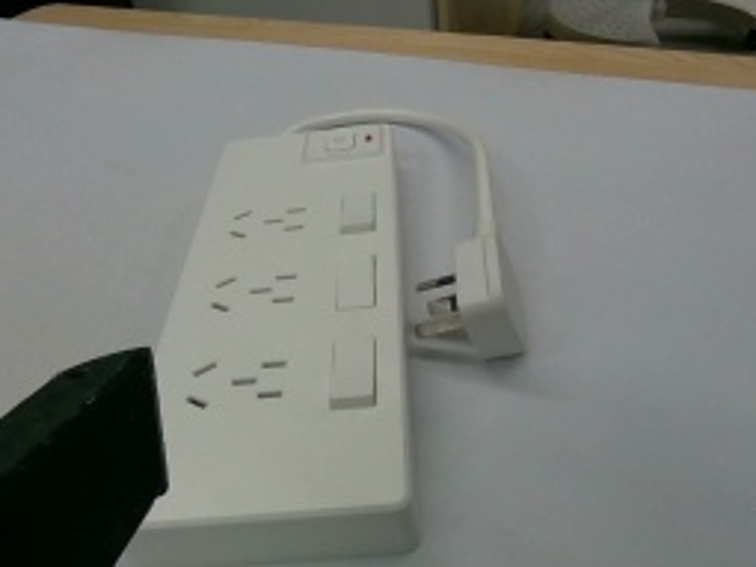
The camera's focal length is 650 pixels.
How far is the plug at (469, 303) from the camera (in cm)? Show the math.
Physical span ≈ 3.6 cm
Edges: (469, 241), (469, 345)
Apparent span = 345 - 241 = 104 px
Depth = focal length · physical span / apparent span = 650 · 3.6 / 104 = 22.5 cm
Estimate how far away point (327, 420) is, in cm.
19.2
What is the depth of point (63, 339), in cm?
26.6
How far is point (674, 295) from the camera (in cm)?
24.9
